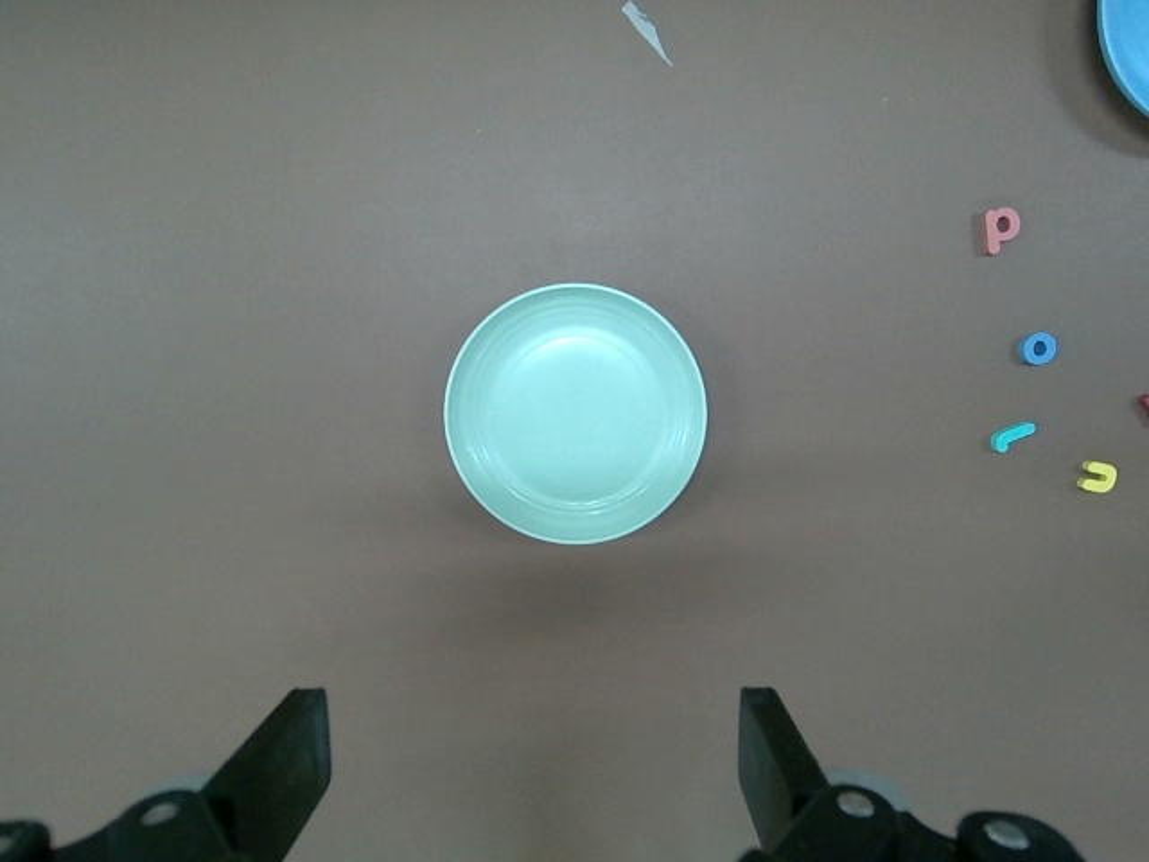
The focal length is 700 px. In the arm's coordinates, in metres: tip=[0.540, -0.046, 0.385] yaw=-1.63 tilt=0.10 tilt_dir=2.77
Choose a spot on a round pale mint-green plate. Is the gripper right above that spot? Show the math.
Round pale mint-green plate: at (577, 394)
Spot straight below the gripper: (581, 429)
Gap right in the image ≈ -0.003 m
Gap up in the image ≈ 0.027 m
Image right, in the arm's axes = (cos(yaw), sin(yaw)) = (cos(-1.63), sin(-1.63)) = (-0.059, -0.998)
Image up, in the arm's axes = (-sin(yaw), cos(yaw)) = (0.998, -0.059)
Move = gap right × image right + gap up × image up = -0.003 × (-0.059, -0.998) + 0.027 × (0.998, -0.059) = (0.027, 0.001) m
New position = tip + move = (0.540, -0.046) + (0.027, 0.001) = (0.567, -0.045) m
Distance to move = √(0.027² + 0.001²) = 0.027 m
Lined up (within 0.02 m)? 0.027 ≥ 0.02, so no
